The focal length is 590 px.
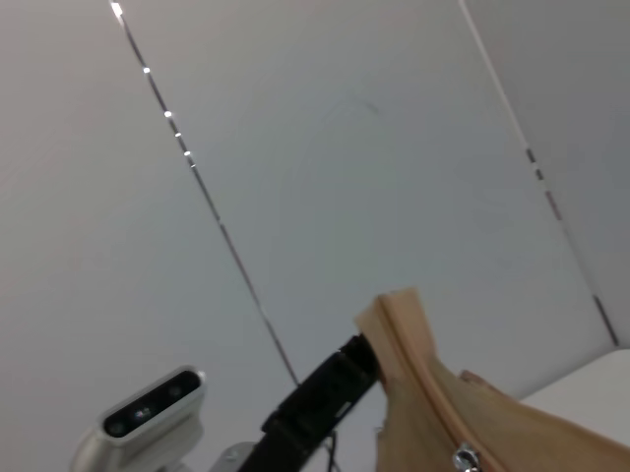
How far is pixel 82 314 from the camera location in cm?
71.9

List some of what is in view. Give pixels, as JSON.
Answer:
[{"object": "slider", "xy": [463, 458]}]

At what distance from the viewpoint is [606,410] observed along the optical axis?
27.33 inches

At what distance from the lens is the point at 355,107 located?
76.7cm

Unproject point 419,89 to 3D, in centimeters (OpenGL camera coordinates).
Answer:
(12.8, 19.3, -78.0)

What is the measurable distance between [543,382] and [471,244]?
21.3 cm

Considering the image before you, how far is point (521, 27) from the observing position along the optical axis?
0.746 metres

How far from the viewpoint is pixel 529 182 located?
80.5 cm

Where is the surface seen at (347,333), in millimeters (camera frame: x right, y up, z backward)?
(34, -125, -770)

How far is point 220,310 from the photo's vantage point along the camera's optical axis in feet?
2.442

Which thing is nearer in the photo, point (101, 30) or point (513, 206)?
point (101, 30)

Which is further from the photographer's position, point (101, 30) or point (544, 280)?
point (544, 280)

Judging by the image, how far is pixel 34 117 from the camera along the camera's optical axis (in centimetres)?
70.5

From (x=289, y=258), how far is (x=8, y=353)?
0.349 meters

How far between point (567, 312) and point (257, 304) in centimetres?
42.0

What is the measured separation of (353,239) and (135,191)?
10.92 inches

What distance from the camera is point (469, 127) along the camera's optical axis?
79.1cm
